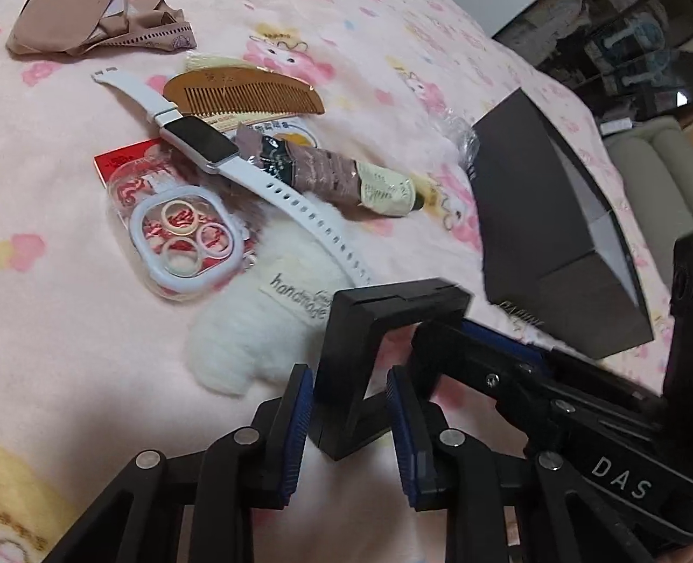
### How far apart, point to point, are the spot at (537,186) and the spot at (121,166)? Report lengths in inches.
11.9 inches

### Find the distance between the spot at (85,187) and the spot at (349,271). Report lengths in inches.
5.3 inches

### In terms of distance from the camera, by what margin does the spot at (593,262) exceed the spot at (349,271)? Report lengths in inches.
1.6 inches

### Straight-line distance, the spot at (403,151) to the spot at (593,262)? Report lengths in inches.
6.9 inches

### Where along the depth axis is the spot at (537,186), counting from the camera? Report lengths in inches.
9.7 inches

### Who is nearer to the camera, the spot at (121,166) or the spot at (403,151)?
The spot at (121,166)

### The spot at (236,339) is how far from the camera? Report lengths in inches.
4.9 inches

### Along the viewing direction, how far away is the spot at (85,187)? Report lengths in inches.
4.6 inches

